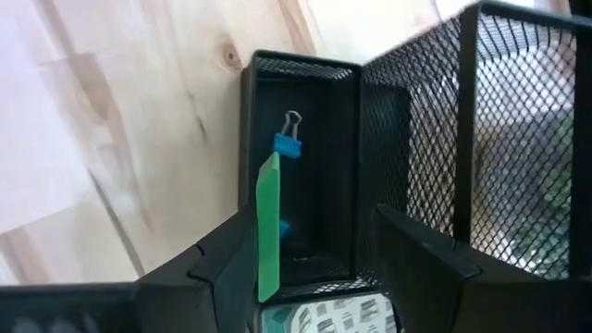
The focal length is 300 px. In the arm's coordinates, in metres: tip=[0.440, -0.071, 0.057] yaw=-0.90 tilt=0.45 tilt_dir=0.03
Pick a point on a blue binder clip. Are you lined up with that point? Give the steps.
Blue binder clip: pixel (284, 143)
Where the gripper would land: (282, 197)
Error right in the picture ≈ 0.000 m
Error up in the picture ≈ 0.029 m
Picture right, in the arm's axes = (cos(yaw), sin(yaw)) = (cos(-0.90), sin(-0.90)) = (0.622, -0.783)
Picture up, in the arm's axes = (-sin(yaw), cos(yaw)) = (0.783, 0.622)
Move = error right × picture right + error up × picture up = 0.000 × (0.622, -0.783) + 0.029 × (0.783, 0.622) = (0.023, 0.018) m
Target = tip + move = (0.440, -0.071) + (0.023, 0.018) = (0.463, -0.053) m
Length of the move = √(0.023² + 0.018²) = 0.029 m
Lined up (within 0.02 m)? 0.029 ≥ 0.02, so no
